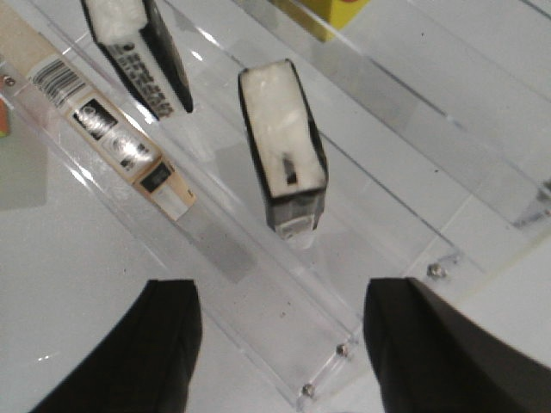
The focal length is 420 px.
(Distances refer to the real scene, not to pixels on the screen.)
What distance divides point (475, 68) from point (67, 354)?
0.358 m

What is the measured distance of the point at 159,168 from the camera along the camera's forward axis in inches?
8.92

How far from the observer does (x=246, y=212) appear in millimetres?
302

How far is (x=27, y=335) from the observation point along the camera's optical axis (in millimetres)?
283

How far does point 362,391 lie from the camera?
26.7 centimetres

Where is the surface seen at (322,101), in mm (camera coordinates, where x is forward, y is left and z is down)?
(326, -38, -73)

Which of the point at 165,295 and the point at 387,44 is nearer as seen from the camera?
the point at 165,295

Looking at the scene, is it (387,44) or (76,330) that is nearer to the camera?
(76,330)

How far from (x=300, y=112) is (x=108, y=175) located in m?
0.203

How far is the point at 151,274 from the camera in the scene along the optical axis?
29.2cm

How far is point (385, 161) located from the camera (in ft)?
1.019

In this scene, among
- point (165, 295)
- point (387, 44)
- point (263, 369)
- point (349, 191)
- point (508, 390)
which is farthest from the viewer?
point (387, 44)

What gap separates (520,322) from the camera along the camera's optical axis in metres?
0.276

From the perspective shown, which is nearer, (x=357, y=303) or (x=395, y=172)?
(x=357, y=303)

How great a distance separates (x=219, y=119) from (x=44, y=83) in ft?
0.401

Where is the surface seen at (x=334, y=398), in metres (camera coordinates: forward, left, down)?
(0.266, -0.038, 0.126)

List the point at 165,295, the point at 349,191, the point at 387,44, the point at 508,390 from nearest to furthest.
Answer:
1. the point at 508,390
2. the point at 165,295
3. the point at 349,191
4. the point at 387,44

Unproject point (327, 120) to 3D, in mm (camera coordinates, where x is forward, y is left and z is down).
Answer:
(321, -42, -57)

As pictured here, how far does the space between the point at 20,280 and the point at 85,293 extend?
0.155ft

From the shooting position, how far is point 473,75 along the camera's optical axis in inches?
12.94

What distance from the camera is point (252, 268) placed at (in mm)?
291

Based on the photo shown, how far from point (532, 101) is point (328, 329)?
0.748 ft

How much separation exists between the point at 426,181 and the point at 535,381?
0.816 feet
